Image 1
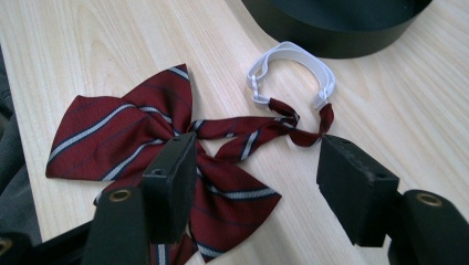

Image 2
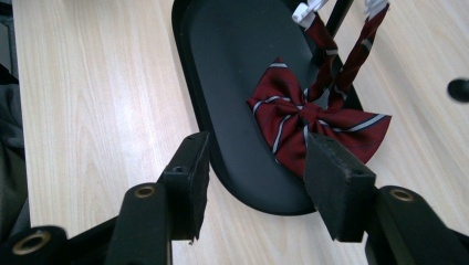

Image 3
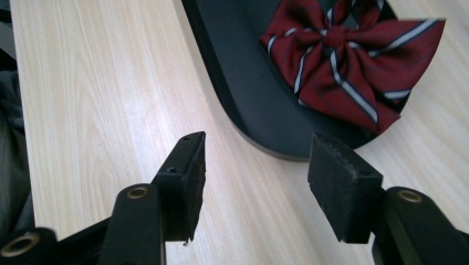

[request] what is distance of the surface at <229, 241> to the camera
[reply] 0.193 m
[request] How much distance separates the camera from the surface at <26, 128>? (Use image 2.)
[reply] 0.279 m
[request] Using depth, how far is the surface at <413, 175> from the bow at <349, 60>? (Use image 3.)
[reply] 0.103 m
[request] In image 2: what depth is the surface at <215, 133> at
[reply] 0.260 m
